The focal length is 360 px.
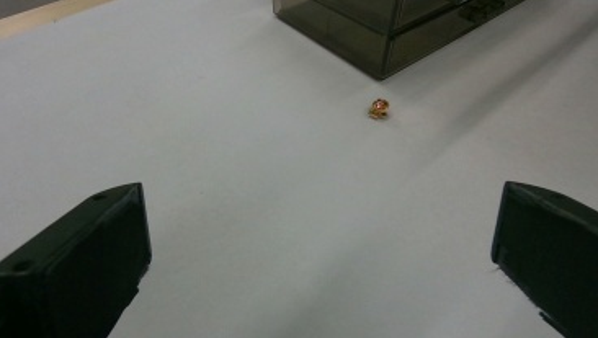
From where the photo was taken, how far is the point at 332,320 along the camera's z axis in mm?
155

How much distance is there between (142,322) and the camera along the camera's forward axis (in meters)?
0.155

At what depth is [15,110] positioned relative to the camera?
0.248m

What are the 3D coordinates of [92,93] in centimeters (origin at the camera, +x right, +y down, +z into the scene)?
(-15.4, -5.6, 25.9)

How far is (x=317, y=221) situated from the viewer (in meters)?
0.188

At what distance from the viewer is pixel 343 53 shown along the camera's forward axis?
27.6 cm

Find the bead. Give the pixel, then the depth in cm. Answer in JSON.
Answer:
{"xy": [379, 108], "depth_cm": 23.6}

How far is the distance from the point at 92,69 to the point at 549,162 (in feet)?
1.087

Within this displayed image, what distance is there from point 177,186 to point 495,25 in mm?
302

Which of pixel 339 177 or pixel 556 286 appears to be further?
pixel 339 177

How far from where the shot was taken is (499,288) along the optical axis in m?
0.164

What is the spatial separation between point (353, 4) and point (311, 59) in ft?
0.182

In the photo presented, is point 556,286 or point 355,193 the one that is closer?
point 556,286

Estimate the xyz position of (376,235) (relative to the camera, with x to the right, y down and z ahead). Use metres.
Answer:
(0.040, 0.034, 0.182)

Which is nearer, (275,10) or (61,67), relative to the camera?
(61,67)

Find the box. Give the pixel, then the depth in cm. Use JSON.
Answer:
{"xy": [404, 13], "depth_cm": 22.9}

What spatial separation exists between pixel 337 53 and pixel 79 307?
25.9cm

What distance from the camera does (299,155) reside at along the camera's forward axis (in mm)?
218

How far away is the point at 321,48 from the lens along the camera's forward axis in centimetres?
29.4
